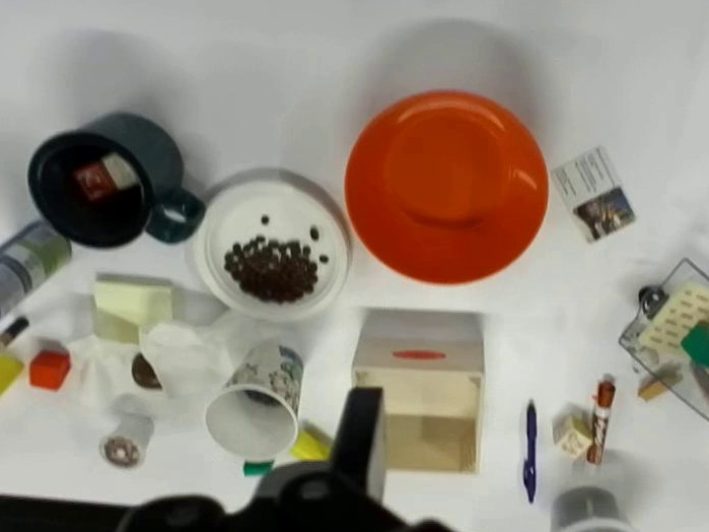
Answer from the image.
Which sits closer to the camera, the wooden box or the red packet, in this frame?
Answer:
The red packet
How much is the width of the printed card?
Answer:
52mm
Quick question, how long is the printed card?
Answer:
81mm
